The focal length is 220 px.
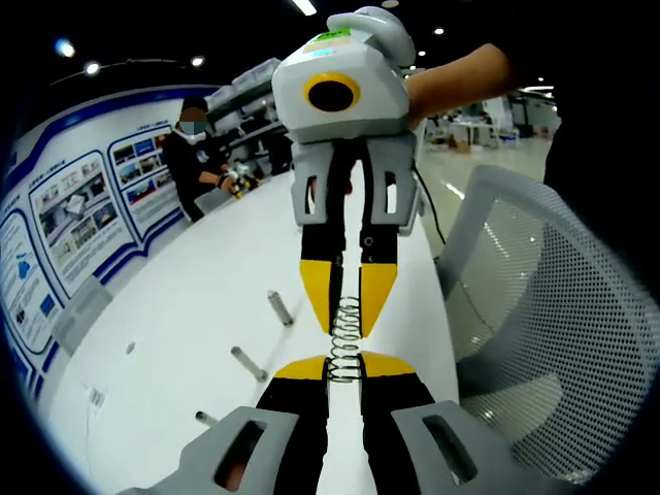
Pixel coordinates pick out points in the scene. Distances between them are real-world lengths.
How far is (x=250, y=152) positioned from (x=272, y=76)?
325.0 centimetres

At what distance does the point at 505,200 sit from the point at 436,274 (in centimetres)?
14.5

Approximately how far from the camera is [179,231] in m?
2.03

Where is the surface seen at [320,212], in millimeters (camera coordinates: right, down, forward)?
(-10, -24, 132)

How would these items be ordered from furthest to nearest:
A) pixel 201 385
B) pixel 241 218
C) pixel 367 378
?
pixel 241 218
pixel 201 385
pixel 367 378

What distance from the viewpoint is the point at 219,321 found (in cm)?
32.4

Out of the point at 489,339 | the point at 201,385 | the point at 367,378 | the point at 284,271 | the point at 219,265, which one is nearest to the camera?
the point at 367,378

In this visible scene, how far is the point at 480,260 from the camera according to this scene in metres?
0.23

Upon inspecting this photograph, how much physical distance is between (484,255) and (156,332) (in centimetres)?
60.2

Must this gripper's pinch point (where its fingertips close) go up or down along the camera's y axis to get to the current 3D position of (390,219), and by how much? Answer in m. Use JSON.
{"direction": "up", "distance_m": 0.077}

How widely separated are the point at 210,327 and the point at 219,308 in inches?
1.84

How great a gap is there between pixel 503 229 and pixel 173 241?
130.5 cm

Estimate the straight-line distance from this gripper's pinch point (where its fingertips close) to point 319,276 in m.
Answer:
0.05

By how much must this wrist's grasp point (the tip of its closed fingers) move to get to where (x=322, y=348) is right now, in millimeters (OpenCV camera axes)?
(-20, 55, 126)

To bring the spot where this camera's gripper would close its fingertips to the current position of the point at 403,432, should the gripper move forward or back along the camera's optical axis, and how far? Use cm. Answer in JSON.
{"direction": "back", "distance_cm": 7.1}

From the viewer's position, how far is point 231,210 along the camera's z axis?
1.04 meters

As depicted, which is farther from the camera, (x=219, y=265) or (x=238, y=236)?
(x=238, y=236)

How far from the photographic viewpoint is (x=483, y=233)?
0.23m

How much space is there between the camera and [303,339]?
258mm

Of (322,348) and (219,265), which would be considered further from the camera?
(219,265)

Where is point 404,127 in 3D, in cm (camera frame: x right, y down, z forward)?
(4.3, -7.8, 11.5)

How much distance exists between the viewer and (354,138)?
0.13 meters

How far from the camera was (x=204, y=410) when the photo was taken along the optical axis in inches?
7.06

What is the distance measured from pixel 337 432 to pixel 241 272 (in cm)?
38.0

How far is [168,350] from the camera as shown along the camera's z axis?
0.28 metres

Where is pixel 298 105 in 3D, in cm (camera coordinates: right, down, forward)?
(-2.0, -7.8, 9.6)
